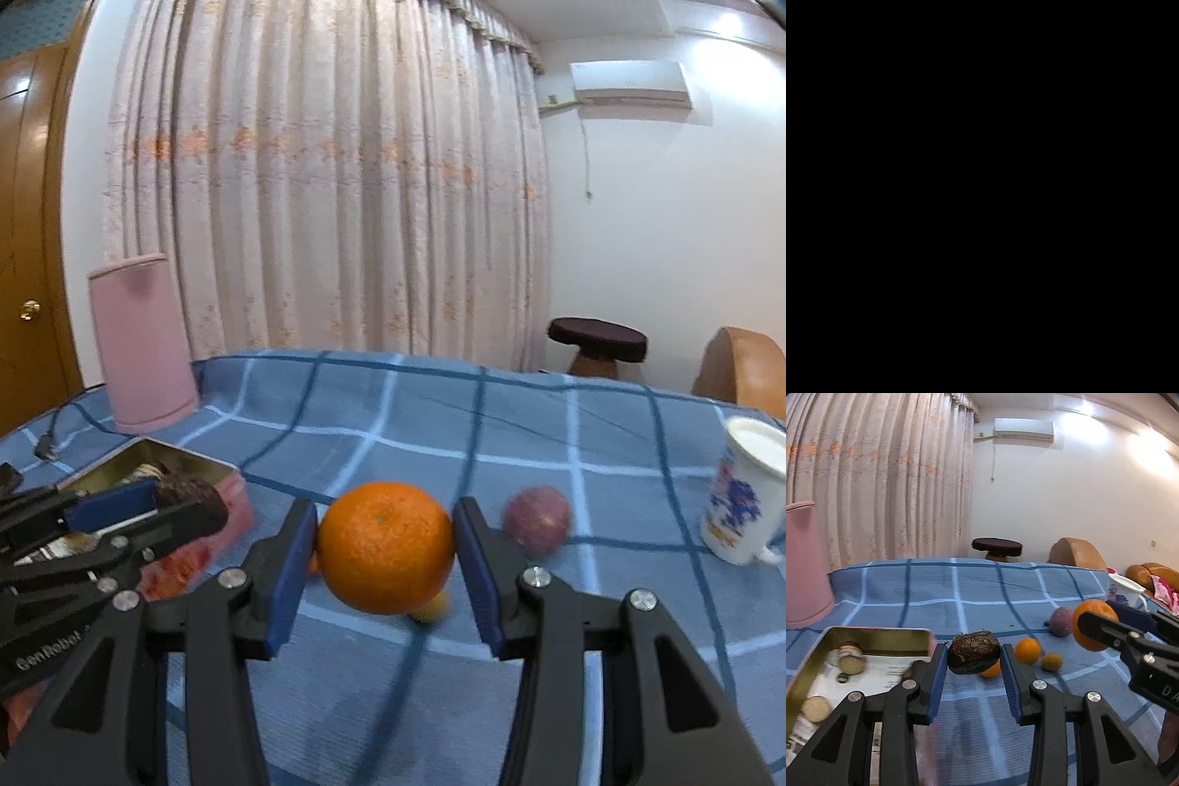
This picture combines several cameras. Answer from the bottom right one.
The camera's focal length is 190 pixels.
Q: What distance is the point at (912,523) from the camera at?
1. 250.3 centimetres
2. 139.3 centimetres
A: 2.
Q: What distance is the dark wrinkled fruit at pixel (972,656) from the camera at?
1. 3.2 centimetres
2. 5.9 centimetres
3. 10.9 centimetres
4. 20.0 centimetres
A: 3.
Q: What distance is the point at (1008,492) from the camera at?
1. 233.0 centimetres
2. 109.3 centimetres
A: 1.
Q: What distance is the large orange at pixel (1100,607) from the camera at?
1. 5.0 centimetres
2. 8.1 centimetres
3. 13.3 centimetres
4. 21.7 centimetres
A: 3.
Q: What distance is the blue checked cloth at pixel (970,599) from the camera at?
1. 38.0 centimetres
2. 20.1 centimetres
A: 1.
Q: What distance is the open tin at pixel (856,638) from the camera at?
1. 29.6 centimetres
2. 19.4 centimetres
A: 2.
